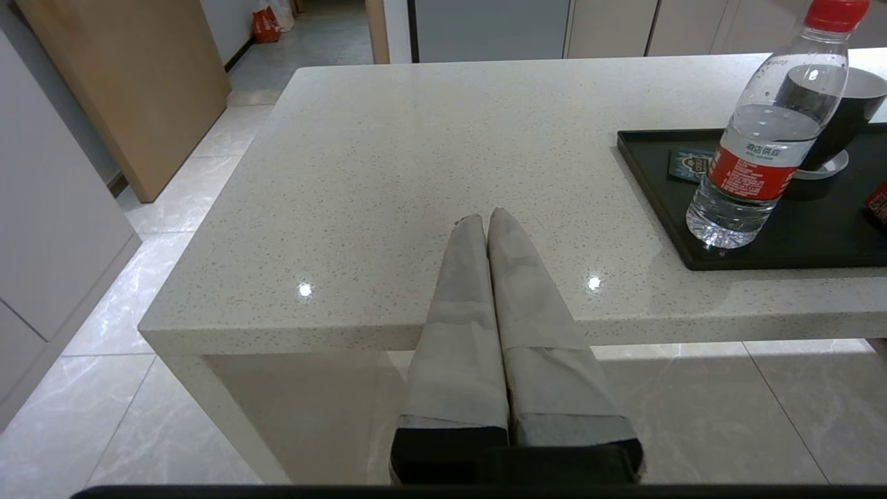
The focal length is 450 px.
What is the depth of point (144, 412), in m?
1.270
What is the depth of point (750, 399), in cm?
120.9
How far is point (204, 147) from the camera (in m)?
2.376
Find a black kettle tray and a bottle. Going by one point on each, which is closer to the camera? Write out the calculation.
Black kettle tray: pixel (820, 233), depth ≈ 44.6 cm
Bottle: pixel (790, 98), depth ≈ 33.3 cm
Compare the depths: 33.3 < 44.6
Closer to the camera: bottle
